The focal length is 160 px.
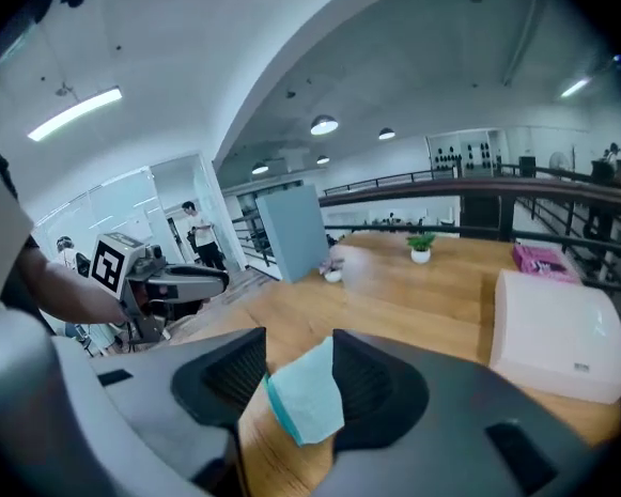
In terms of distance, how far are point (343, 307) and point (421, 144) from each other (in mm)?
5916

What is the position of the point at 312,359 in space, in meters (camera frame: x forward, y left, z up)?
(0.264, -0.005, -0.206)

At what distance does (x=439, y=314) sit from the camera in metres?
0.287

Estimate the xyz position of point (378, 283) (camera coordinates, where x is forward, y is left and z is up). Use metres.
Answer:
(0.451, -0.202, -0.103)

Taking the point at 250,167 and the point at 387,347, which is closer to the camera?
the point at 387,347

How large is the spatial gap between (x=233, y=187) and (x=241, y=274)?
9.366ft

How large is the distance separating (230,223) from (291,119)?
318.9 centimetres

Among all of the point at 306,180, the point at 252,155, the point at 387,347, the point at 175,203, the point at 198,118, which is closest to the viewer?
the point at 387,347

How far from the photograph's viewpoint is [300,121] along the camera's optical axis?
3723 millimetres

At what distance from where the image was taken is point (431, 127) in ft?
10.936

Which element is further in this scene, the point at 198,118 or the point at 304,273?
the point at 198,118

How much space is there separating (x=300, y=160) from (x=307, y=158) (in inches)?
18.56

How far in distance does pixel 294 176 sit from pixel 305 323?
6.072m

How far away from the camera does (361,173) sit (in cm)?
562.2

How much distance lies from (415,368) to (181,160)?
3.321 metres

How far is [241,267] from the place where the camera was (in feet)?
9.540

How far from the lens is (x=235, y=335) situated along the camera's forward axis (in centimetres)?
7.8

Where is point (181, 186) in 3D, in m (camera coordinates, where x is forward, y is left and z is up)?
(3.325, 3.338, 1.625)

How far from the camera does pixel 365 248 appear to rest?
68.7 cm

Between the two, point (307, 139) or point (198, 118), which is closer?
point (198, 118)

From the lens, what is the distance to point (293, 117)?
3.432 m

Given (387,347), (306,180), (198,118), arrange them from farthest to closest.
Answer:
1. (306,180)
2. (198,118)
3. (387,347)

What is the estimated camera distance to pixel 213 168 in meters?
2.275
